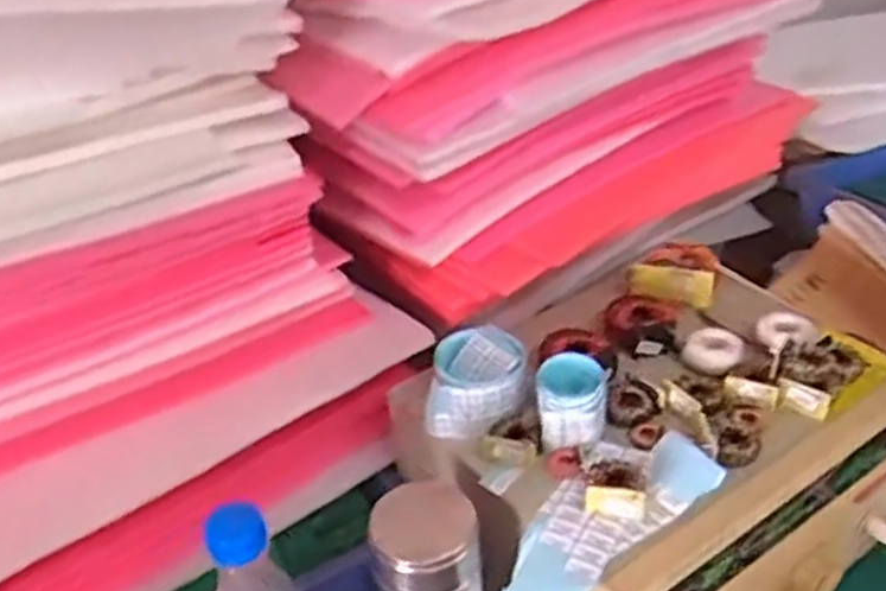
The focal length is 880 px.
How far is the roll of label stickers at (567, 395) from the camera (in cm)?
58.6
